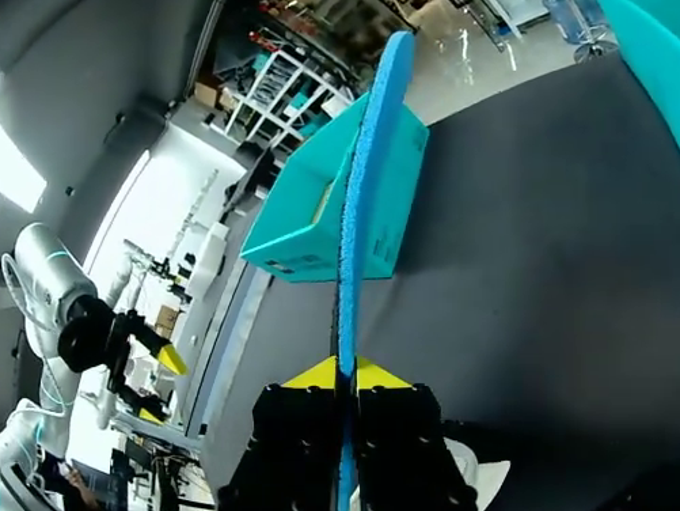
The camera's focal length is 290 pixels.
**Question:** What's the depth to pixel column 124, row 264?
**Answer:** I'd say 4.0 ft.

**Question:** what is distance of pixel column 109, row 231 to the camera
**Answer:** About 11.3 ft.

**Question:** Judging from the image, how far is pixel column 109, row 231 from pixel column 171, row 156?
**Answer:** Somewhere around 5.4 ft.

